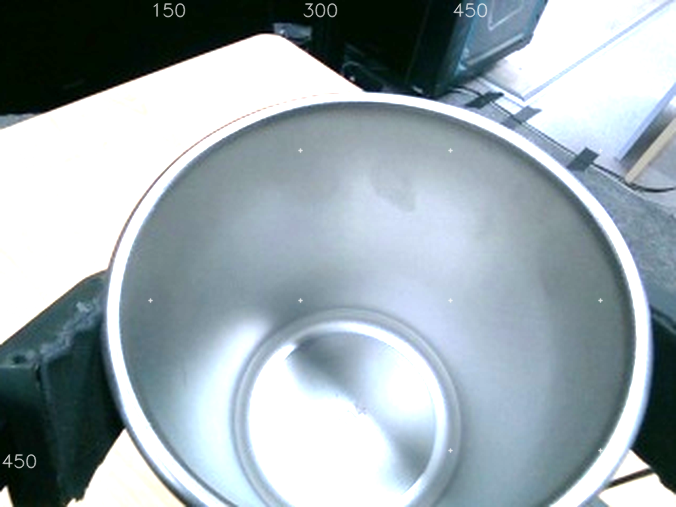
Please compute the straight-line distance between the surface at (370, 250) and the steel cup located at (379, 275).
0.3 inches
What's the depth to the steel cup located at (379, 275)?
4.2 inches
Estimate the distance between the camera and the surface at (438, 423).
3.9 inches
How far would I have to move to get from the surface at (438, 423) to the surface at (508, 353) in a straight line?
0.9 inches
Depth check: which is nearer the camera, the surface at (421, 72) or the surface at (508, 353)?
The surface at (508, 353)
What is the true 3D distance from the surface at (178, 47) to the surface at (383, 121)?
45.6 inches
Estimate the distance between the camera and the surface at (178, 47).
42.3 inches
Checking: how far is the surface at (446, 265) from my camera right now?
3.8 inches
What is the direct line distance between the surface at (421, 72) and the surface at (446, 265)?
59.6 inches
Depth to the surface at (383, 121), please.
3.5 inches
